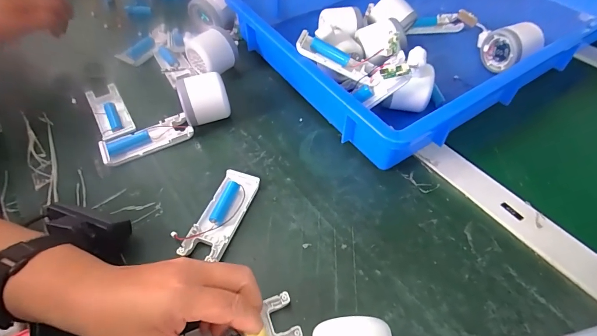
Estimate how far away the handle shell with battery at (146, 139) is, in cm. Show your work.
Opposite edges: (101, 157), (191, 125)
Physical size ≈ 11.7 cm
Apparent size = sqrt((191 - 101)^2 + (157 - 125)^2) = 96 px
Focal length ≈ 330 px
Depth = focal length * physical size / apparent size = 330 * 11.7 / 96 = 40.2 cm
